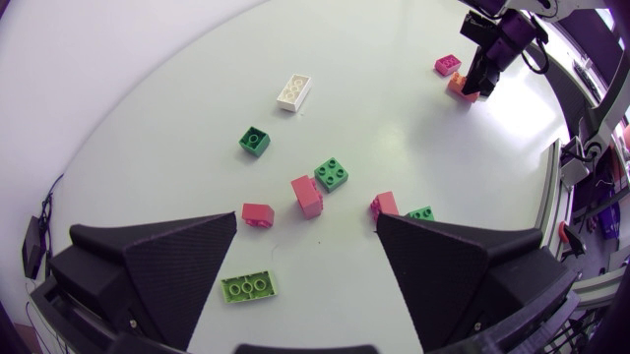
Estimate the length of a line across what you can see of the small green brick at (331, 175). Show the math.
Real size ≈ 3.3 cm
Edge pixels: (323, 164), (339, 185)
Size in the image = √((339 − 323)² + (185 − 164)²) = 26 px
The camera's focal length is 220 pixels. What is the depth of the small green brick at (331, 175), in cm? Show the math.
Distance = focal length × real size / size in the image = 220 × 3.3 / 26 = 27.9 cm
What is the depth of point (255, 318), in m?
0.219
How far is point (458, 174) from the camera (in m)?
0.275
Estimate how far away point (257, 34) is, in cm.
47.4
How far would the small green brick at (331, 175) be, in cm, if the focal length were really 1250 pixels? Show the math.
Distance = focal length × real size / size in the image = 1250 × 3.3 / 26 = 158.7 cm
